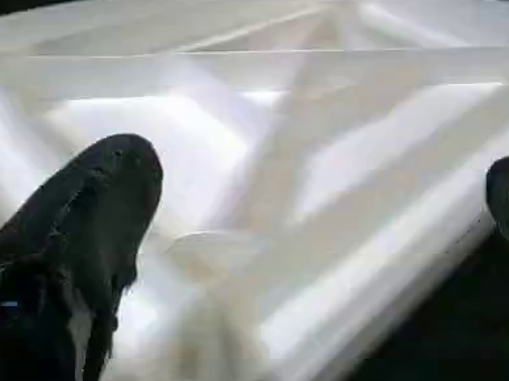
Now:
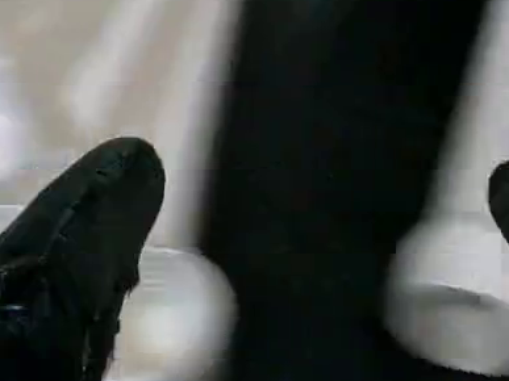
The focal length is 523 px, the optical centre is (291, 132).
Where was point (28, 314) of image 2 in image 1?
on the gripper
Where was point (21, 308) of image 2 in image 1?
on the gripper
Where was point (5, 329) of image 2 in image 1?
on the gripper
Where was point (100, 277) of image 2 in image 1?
on the gripper
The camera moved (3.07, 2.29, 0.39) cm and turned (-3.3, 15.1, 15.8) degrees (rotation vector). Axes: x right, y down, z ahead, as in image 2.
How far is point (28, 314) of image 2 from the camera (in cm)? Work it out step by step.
Match in image 1: it moves with the camera, so can't triangulate
Estimated depth ≈ 6.1 cm
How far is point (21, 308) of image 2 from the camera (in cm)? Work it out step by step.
Match in image 1: it moves with the camera, so can't triangulate
Estimated depth ≈ 6.0 cm
